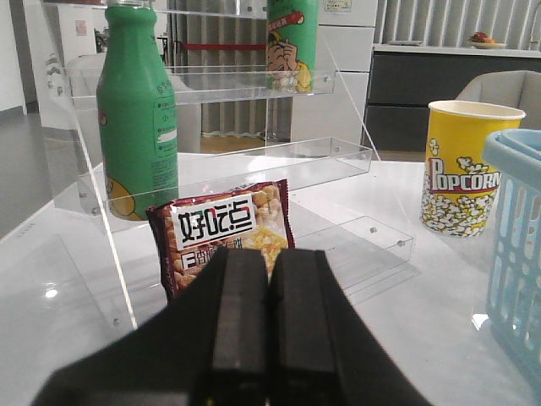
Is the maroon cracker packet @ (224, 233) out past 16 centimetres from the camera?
yes
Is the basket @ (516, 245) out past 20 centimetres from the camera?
yes
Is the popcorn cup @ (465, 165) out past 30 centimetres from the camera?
yes
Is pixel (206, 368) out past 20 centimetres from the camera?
no
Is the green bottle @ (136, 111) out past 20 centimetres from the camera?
yes
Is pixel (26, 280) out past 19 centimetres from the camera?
yes
